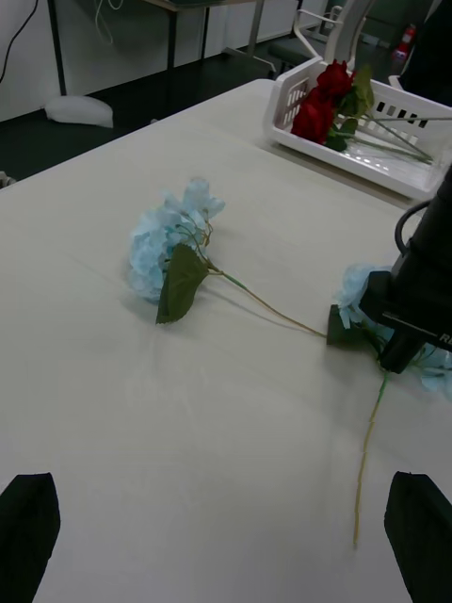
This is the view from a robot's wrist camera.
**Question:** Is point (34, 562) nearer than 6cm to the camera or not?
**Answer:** No.

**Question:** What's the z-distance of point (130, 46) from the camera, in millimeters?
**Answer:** 2504mm.

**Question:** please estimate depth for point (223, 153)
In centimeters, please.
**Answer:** 70.5cm.

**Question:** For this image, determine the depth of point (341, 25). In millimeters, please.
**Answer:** 2139mm.

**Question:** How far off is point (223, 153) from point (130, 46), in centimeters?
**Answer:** 240.8cm.

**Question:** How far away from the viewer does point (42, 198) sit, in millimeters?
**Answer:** 521mm.

